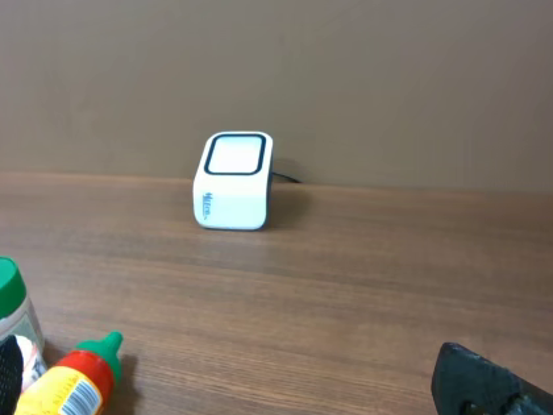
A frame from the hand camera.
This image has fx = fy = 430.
[request] please estimate depth for the surface at (400, 24)
Tell me briefly.
[reply] Around 53.2 cm.
[request] What's the z-distance of the surface at (171, 112) from the camera? Tell me briefly.
[reply] Maybe 63.3 cm.
[request] Relative to the camera, is the surface at (331, 33) nearer than the surface at (1, 407)? Write 1 for yes and 0 for no.
[reply] 0
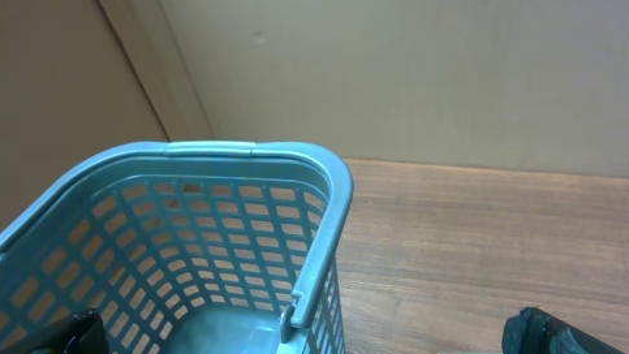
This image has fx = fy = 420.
[request] please estimate depth for the surface at (168, 95)
Tell me briefly.
[reply] Around 80.7 cm.
[request] What's the z-distance of the surface at (171, 104) from the camera? Tell me briefly.
[reply] Maybe 81.4 cm.
[request] Relative to the camera, is the surface at (12, 290) nearer than the surface at (603, 315)? Write 1 for yes and 0 for no.
[reply] 1
